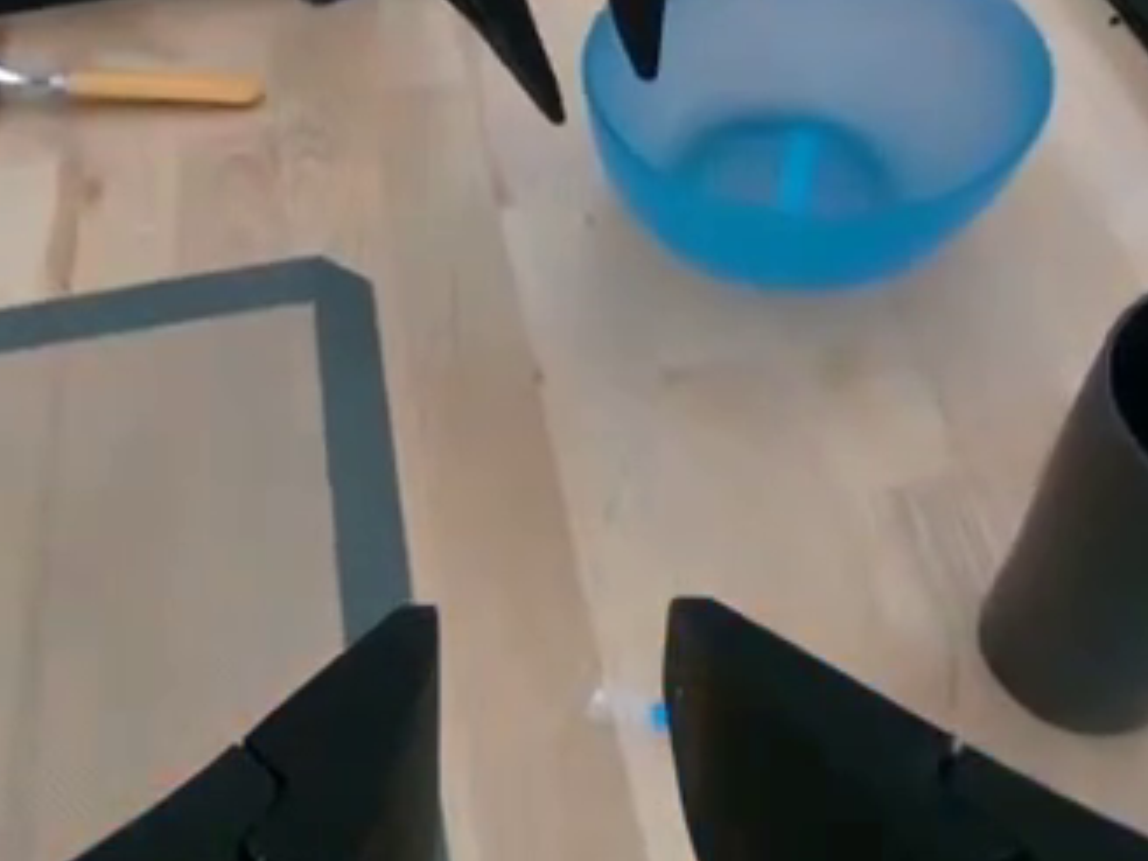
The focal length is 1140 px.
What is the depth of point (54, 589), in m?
0.403
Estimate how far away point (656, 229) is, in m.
0.441
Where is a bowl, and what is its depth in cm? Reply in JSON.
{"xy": [834, 124], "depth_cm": 49.7}
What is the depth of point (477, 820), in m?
0.343
